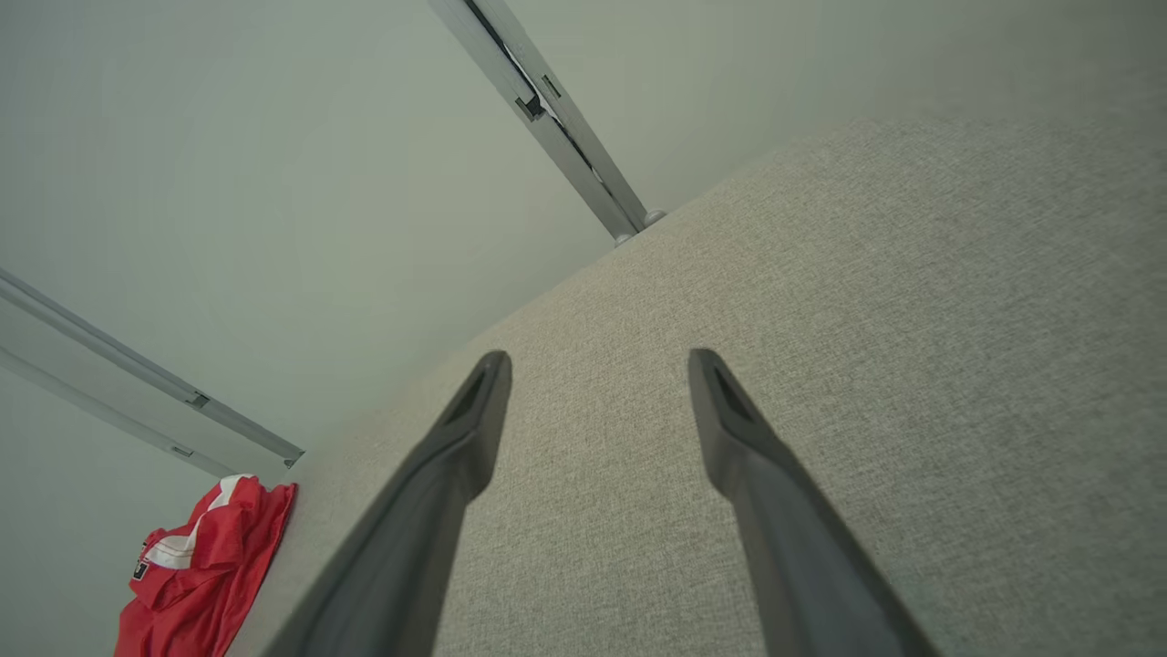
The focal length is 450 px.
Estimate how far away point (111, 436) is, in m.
0.781
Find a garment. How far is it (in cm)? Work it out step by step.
Position in the image: (201, 574)
Endpoints: (143, 547), (258, 590)
Size in the image = sqrt((258 - 143)^2 + (590 - 547)^2) = 123 px
Real size: about 11.7 cm
Distance from the camera = focal length * real size / size in the image = 450 * 11.7 / 123 = 42.8 cm
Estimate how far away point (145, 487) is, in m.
0.790
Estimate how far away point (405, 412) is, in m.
0.458
